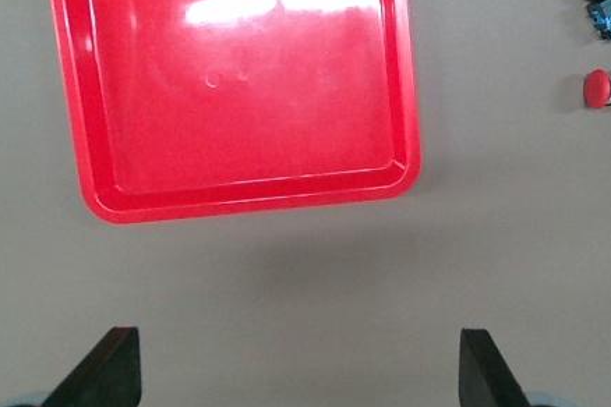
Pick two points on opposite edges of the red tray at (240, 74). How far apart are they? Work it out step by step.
Actual span ~ 33.0 cm
Edges: (64, 89), (412, 56)
Apparent span = sqrt((412 - 64)**2 + (89 - 56)**2) = 350 px
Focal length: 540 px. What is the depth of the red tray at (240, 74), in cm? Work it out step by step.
Depth = focal length * actual span / apparent span = 540 * 33.0 / 350 = 50.9 cm
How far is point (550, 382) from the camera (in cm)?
58.3
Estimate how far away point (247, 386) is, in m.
0.580
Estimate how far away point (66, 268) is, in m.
0.562
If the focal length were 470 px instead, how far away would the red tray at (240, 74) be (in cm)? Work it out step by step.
Depth = focal length * actual span / apparent span = 470 * 33.0 / 350 = 44.3 cm
